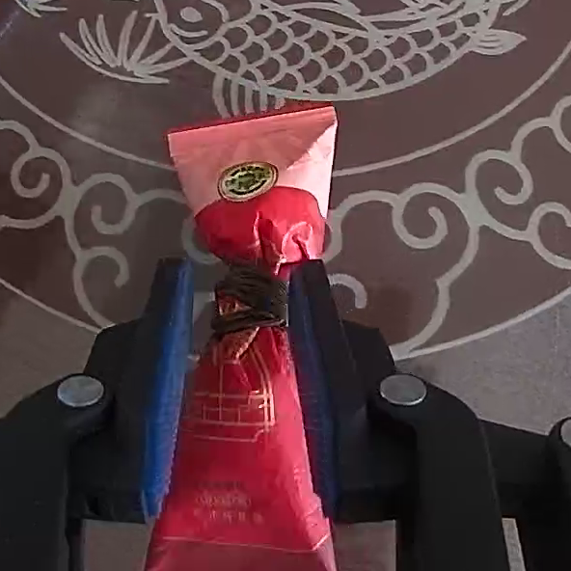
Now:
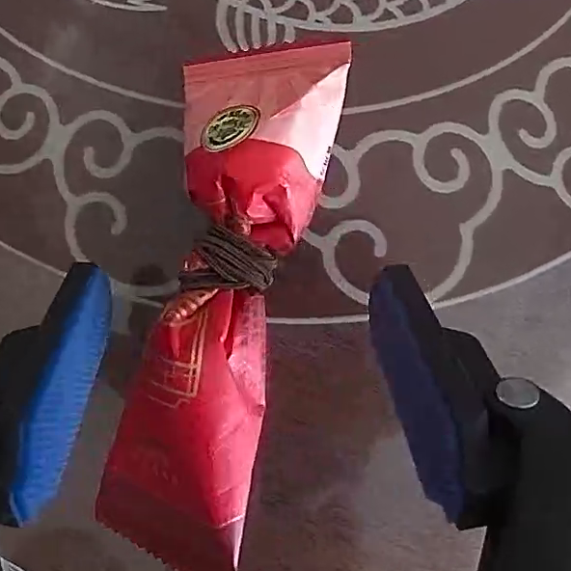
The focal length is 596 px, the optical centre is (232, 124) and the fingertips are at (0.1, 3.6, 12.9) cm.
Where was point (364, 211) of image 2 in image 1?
[345, 266]
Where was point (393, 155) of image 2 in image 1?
[373, 214]
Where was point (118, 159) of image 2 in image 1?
[122, 217]
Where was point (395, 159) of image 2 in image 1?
[375, 218]
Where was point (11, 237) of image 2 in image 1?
[26, 286]
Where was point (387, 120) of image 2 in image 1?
[368, 181]
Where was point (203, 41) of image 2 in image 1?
[200, 111]
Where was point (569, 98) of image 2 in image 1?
[545, 156]
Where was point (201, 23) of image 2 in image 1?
[199, 94]
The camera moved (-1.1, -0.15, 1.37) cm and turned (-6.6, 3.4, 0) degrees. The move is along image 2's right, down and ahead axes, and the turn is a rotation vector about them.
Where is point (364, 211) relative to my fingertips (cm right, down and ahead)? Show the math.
Match in image 1: (345, 266)
Lens distortion: small
With the camera's turn undone = (345, 266) rotated by (6.6, -3.4, 0) degrees = (307, 194)
Shift in x = 307 - 364 = -57 px
Pixels from centre = 307 - 232 = 75 px
Depth = (focal length × move right - pixels from centre × move ahead) / shift = (596 × (-1.1) - 75 × 1.37) / (-57) = (-655.6 - 102.75) / (-57) = -758.35 / (-57) = 13.3 cm
Right of the camera = (x - centre x) × depth / focal length = (364 - 232) × 13.3 / 596 = 2.9 cm
Down from the camera = (y - centre y) × depth / focal length = (211 - 124) × 13.3 / 596 = 1.9 cm
From the fingertips = (right, down, depth) - fingertips = (2.9, 1.9, 13.3) - (0.1, 3.6, 12.9) = (2.8, -1.7, 0.4) cm
Between the fingers? maybe
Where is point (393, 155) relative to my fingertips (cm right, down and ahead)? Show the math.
Match in image 1: (373, 214)
Lens distortion: small
With the camera's turn undone = (373, 214) rotated by (6.6, -3.4, 0) degrees = (335, 144)
Shift in x = 335 - 393 = -58 px
Pixels from centre = 335 - 232 = 103 px
Depth = (focal length × move right - pixels from centre × move ahead) / shift = (596 × (-1.1) - 103 × 1.37) / (-58) = (-655.6 - 141.11) / (-58) = -796.71 / (-58) = 13.7 cm
Right of the camera = (x - centre x) × depth / focal length = (393 - 232) × 13.7 / 596 = 3.7 cm
Down from the camera = (y - centre y) × depth / focal length = (155 - 124) × 13.7 / 596 = 0.7 cm
From the fingertips = (right, down, depth) - fingertips = (3.7, 0.7, 13.7) - (0.1, 3.6, 12.9) = (3.6, -2.9, 0.8) cm
Between the fingers? no
